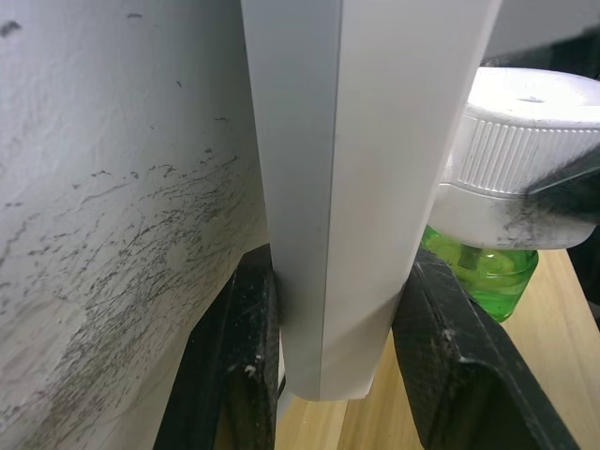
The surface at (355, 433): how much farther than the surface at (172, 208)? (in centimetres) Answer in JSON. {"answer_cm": 19.4}
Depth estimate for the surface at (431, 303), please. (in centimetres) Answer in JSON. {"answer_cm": 6.6}
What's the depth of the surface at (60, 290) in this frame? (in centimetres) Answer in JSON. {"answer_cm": 6.8}
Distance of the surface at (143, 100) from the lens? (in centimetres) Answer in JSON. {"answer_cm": 6.9}
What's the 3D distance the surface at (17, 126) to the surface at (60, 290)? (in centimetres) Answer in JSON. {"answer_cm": 3.0}
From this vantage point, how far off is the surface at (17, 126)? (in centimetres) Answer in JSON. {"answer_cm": 5.5}
